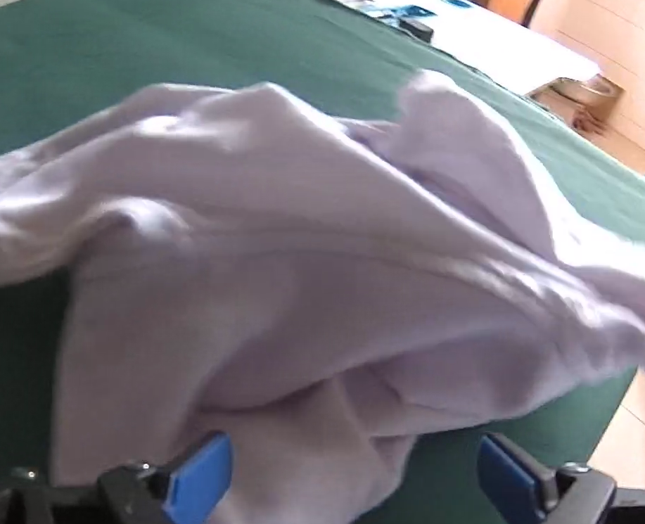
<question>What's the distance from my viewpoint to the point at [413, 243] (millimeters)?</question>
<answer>Looks like 179 mm.</answer>
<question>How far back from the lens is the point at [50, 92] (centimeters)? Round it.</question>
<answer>38 cm or so.</answer>
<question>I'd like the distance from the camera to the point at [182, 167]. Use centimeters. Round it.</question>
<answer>Its depth is about 20 cm.</answer>
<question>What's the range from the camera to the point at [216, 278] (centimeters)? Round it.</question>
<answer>Estimated at 18 cm.</answer>
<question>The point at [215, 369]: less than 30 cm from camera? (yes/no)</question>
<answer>Yes</answer>
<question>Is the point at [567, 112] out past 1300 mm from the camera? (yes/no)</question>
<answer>Yes</answer>
